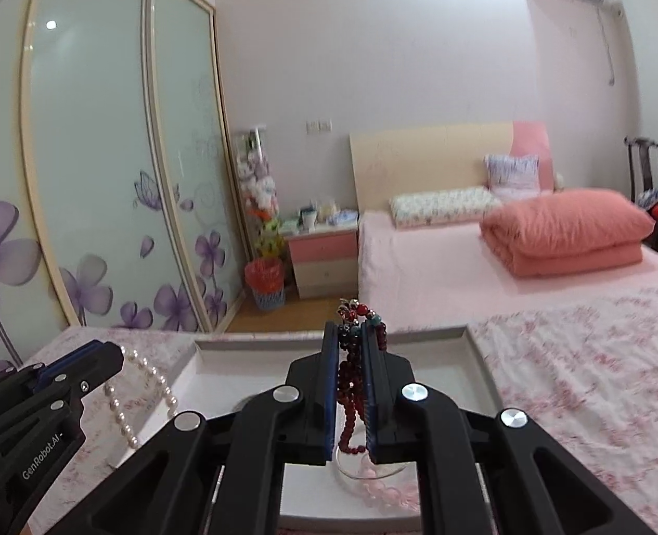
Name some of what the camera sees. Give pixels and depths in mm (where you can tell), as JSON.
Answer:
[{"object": "pearls", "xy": [141, 396], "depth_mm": 328}, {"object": "dark red bead necklace", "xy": [350, 396]}]

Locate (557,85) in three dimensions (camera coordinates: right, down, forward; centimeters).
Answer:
(176.3, -140.2, 172.1)

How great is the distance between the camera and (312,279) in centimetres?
211.7

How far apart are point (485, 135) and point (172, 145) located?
6.574 ft

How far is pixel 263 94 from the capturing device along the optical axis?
204.5 cm

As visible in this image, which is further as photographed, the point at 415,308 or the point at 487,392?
the point at 415,308

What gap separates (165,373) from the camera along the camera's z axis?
372 mm

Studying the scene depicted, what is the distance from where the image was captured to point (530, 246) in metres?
0.96

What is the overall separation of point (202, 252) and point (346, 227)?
89.4 centimetres

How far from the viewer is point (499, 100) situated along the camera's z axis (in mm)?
1860

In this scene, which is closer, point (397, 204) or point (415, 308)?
point (415, 308)

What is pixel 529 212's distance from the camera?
3.452 ft

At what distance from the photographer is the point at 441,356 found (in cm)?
32.5

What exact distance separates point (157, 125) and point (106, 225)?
59.9 cm

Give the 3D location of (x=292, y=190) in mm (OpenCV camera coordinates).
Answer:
(-269, -560, 2286)

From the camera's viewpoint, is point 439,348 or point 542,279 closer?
point 439,348

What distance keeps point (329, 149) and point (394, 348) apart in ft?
6.67

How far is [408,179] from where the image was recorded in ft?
6.83
